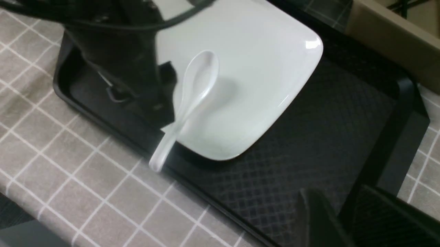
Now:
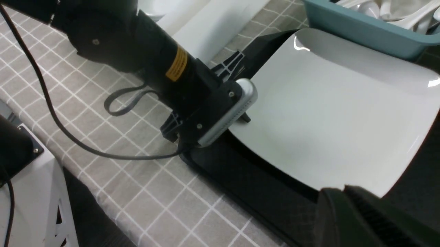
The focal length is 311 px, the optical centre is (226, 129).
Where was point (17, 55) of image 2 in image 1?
out of view
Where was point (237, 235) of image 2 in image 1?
[125, 177]
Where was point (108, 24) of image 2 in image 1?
moved
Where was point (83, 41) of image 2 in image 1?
moved
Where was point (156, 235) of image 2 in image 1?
[28, 183]
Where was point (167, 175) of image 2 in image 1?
[41, 115]
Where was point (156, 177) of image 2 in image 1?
[26, 118]
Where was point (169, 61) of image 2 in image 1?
moved
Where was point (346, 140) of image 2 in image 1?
[242, 77]
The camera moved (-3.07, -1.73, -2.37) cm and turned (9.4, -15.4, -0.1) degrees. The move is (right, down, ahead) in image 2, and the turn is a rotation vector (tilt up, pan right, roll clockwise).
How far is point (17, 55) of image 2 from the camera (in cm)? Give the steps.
Match in image 1: out of view, so can't triangulate
Depth ≈ 62.5 cm
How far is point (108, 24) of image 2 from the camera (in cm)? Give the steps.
Match in image 1: it moved, so can't triangulate
Depth ≈ 27.0 cm
